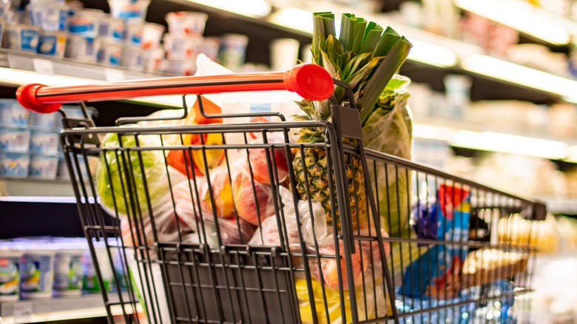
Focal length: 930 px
Taking its longest dimension, the green produce in bag at (x=393, y=178) measures about 0.38 metres.
The image puts the green produce in bag at (x=393, y=178) at a depth of 1.71 metres.
In the real scene, the peach at (x=251, y=198) and the red handle grip at (x=185, y=84) are separated by 0.25 metres, point to point.
The pineapple at (x=367, y=83) measures 0.10 metres across.
The breadth of the peach at (x=251, y=198) is about 0.08 metres.
Out of the peach at (x=251, y=198) and the blue packaged product at (x=439, y=255), the one further from the camera is the blue packaged product.
The maximum extent of the blue packaged product at (x=439, y=255) is roughly 0.23 metres.
